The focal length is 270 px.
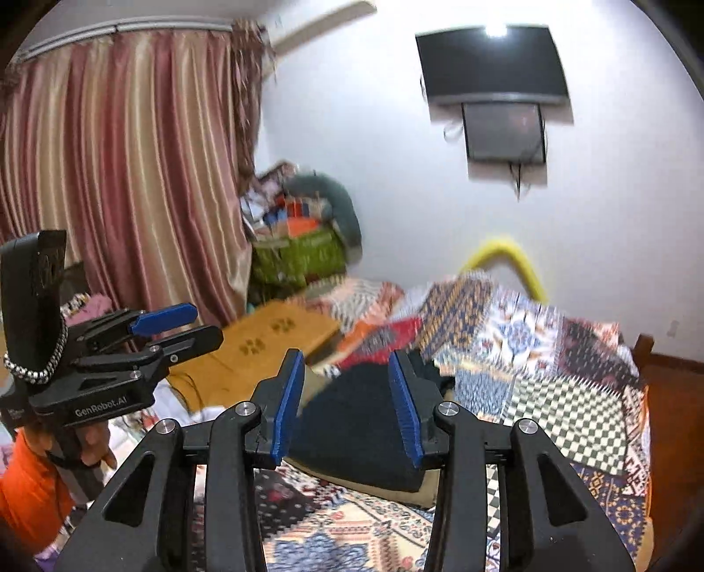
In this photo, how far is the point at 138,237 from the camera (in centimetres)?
117.5

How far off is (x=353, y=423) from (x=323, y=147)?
1714 mm

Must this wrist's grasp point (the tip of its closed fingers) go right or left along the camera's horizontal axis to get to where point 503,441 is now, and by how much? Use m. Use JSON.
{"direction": "right", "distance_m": 0.046}

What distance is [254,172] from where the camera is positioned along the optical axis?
187.3cm

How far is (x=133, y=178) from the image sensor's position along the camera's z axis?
109.0cm

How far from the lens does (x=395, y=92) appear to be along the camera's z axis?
118.9 centimetres

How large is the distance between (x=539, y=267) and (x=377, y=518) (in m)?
1.362

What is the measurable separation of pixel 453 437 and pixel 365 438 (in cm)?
31.4

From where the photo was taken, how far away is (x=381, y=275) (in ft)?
5.803

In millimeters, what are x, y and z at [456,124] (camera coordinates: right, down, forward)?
(560, -847, 1094)

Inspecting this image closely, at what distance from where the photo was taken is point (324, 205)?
5.187ft

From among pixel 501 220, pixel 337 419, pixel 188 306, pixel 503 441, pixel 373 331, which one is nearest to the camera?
pixel 503 441

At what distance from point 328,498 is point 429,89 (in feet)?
5.072

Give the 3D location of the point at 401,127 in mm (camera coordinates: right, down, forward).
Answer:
(310, -908, 1273)

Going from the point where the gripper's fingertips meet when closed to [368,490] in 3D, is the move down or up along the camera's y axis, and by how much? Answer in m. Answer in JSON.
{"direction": "down", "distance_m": 0.211}

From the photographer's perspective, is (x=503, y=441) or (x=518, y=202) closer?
(x=503, y=441)

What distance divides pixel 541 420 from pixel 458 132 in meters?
1.315

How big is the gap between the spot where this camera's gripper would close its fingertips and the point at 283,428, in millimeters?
60

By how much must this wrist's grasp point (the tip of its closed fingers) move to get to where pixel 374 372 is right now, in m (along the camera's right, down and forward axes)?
(0.051, 0.101, 0.331)

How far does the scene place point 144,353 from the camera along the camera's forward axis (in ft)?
0.388

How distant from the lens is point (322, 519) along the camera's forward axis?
24.9cm

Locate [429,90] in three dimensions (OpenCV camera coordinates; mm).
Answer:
(423, -1006, 1029)

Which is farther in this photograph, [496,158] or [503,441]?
[496,158]

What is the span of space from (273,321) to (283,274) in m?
0.806

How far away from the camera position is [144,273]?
1232mm

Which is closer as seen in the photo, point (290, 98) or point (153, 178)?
point (153, 178)

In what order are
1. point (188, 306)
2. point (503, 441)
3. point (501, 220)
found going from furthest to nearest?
point (501, 220) > point (188, 306) > point (503, 441)
